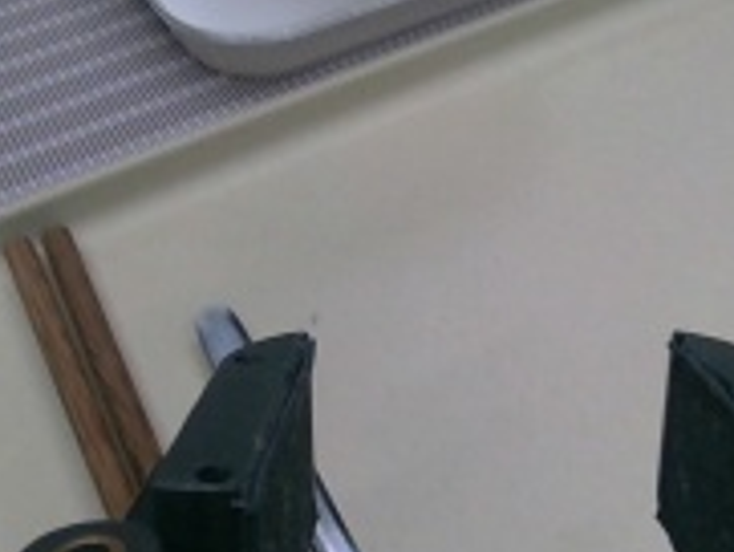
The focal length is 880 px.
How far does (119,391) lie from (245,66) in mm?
108

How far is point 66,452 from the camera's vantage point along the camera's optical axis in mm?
181

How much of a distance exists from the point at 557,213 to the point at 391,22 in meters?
0.082

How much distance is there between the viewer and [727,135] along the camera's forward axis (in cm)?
24.0

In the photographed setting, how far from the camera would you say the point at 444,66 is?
0.821 feet

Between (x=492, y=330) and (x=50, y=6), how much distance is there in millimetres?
178

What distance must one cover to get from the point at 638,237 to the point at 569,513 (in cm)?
7.8

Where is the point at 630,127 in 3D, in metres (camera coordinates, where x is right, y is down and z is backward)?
(0.072, -0.040, -0.242)

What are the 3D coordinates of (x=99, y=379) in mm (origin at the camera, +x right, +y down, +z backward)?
(-57, 22, -189)

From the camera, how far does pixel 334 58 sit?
262 mm

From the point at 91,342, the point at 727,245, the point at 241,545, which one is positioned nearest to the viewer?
the point at 241,545

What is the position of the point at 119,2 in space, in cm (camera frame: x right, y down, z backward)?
(-7.6, -8.4, -28.3)

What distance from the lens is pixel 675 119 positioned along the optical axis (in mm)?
244

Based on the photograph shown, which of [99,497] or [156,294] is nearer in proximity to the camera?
[99,497]

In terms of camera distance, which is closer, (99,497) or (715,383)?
(715,383)

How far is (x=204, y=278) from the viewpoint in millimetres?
210

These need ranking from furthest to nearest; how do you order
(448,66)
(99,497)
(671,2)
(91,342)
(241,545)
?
(671,2)
(448,66)
(91,342)
(99,497)
(241,545)

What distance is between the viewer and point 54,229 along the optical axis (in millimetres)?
215

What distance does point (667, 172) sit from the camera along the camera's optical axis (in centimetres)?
23.1

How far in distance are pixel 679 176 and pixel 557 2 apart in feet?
0.217

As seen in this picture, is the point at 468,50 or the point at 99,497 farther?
the point at 468,50

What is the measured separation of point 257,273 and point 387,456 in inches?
2.24

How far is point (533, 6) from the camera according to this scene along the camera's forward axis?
258 mm
